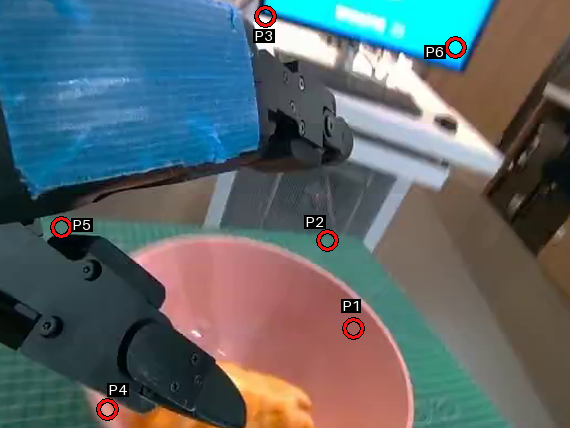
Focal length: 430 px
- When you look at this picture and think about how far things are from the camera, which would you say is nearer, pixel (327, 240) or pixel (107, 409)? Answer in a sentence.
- Looking at pixel (327, 240) and pixel (107, 409), what sits nearer the lens is pixel (107, 409).
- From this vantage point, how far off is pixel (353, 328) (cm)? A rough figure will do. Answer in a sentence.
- Pixel (353, 328) has a depth from the camera of 32 cm.
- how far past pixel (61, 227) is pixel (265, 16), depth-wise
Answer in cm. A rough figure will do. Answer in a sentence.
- The offset in depth of pixel (265, 16) relative to pixel (61, 227) is 74 cm.
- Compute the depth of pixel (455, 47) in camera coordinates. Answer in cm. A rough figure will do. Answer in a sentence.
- Relative to the camera, pixel (455, 47) sits at a depth of 115 cm.
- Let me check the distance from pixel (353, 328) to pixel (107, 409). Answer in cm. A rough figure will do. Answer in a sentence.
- The distance of pixel (353, 328) from pixel (107, 409) is about 19 cm.
